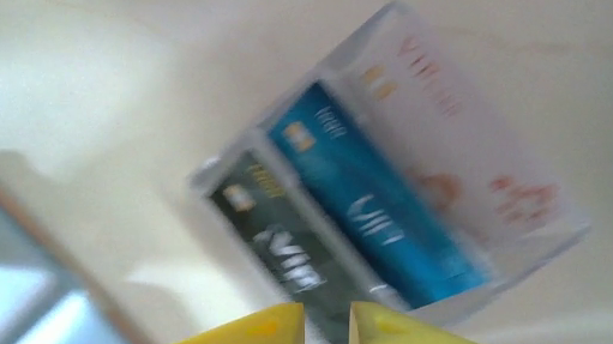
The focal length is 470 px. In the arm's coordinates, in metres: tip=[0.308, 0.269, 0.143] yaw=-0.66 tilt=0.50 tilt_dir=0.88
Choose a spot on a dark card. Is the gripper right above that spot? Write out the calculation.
Dark card: at (270, 231)
Spot straight below the gripper: (322, 255)
Gap right in the picture ≈ -0.021 m
Gap up in the picture ≈ 0.007 m
Picture right, in the arm's axes = (cos(yaw), sin(yaw)) = (cos(-0.66), sin(-0.66)) = (0.790, -0.613)
Picture up, in the arm's axes = (-sin(yaw), cos(yaw)) = (0.613, 0.790)
Move = gap right × picture right + gap up × picture up = -0.021 × (0.790, -0.613) + 0.007 × (0.613, 0.790) = (-0.012, 0.018) m
Target = tip + move = (0.308, 0.269) + (-0.012, 0.018) = (0.296, 0.287) m
Length of the move = √((-0.012)² + 0.018²) = 0.022 m
Lined up (within 0.02 m)? 0.022 ≥ 0.02, so no
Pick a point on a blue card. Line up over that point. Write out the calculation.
Blue card: at (366, 212)
Spot straight below the gripper: (322, 255)
Gap right in the picture ≈ 0.016 m
Gap up in the picture ≈ 0.016 m
Picture right, in the arm's axes = (cos(yaw), sin(yaw)) = (cos(-0.66), sin(-0.66)) = (0.790, -0.613)
Picture up, in the arm's axes = (-sin(yaw), cos(yaw)) = (0.613, 0.790)
Move = gap right × picture right + gap up × picture up = 0.016 × (0.790, -0.613) + 0.016 × (0.613, 0.790) = (0.022, 0.003) m
Target = tip + move = (0.308, 0.269) + (0.022, 0.003) = (0.330, 0.272) m
Length of the move = √(0.022² + 0.003²) = 0.022 m
Lined up before moving (within 0.02 m)? 0.022 ≥ 0.02, so no
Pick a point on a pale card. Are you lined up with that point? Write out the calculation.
Pale card: at (456, 136)
Spot straight below the gripper: (322, 255)
Gap right in the picture ≈ 0.047 m
Gap up in the picture ≈ 0.044 m
Picture right, in the arm's axes = (cos(yaw), sin(yaw)) = (cos(-0.66), sin(-0.66)) = (0.790, -0.613)
Picture up, in the arm's axes = (-sin(yaw), cos(yaw)) = (0.613, 0.790)
Move = gap right × picture right + gap up × picture up = 0.047 × (0.790, -0.613) + 0.044 × (0.613, 0.790) = (0.064, 0.006) m
Target = tip + move = (0.308, 0.269) + (0.064, 0.006) = (0.372, 0.275) m
Length of the move = √(0.064² + 0.006²) = 0.064 m
Lined up (within 0.02 m)? 0.064 ≥ 0.02, so no
